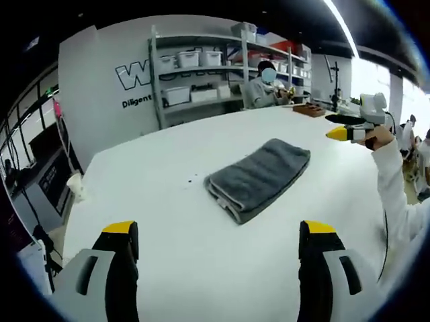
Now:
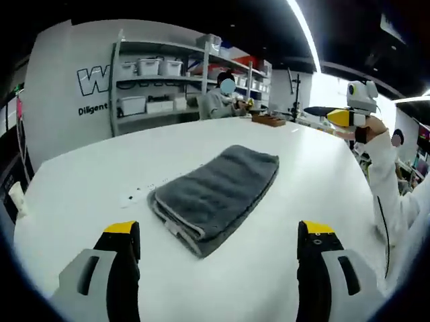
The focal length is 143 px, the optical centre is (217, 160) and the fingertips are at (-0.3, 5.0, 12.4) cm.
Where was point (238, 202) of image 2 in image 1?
[270, 188]
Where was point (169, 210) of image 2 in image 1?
[221, 191]
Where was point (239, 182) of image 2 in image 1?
[274, 172]
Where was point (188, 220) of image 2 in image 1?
[234, 197]
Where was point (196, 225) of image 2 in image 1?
[239, 201]
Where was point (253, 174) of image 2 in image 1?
[286, 165]
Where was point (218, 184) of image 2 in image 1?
[257, 172]
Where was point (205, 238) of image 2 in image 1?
[245, 210]
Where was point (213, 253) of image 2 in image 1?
[249, 222]
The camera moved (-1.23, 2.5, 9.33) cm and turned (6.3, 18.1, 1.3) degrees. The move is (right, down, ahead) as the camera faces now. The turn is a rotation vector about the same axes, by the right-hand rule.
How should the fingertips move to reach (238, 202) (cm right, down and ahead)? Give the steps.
Match in image 1: (270, 188)
Lens distortion: too large to triangulate
Depth ≈ 25.1 cm
Right of the camera ≈ 3.9 cm
Down from the camera ≈ 7.7 cm
From the fingertips = (right, down, depth) − fingertips = (3.9, 7.7, 25.1) − (-0.3, 5.0, 12.4) = (4.2, 2.7, 12.7) cm
Between the fingers? no
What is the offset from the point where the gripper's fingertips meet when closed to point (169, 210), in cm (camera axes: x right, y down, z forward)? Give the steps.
Match in image 1: (221, 191)
Lens distortion: small
Corrected for the turn = (221, 191) rotated by (-6.3, -18.1, -1.3) degrees = (175, 210)
Parallax in x = 175 − 169 = 6 px, too small to triangulate
Depth ≈ 22.2 cm
Right of the camera ≈ -8.1 cm
Down from the camera ≈ 8.5 cm
From the fingertips = (right, down, depth) − fingertips = (-8.1, 8.5, 22.2) − (-0.3, 5.0, 12.4) = (-7.8, 3.5, 9.8) cm
Between the fingers? no
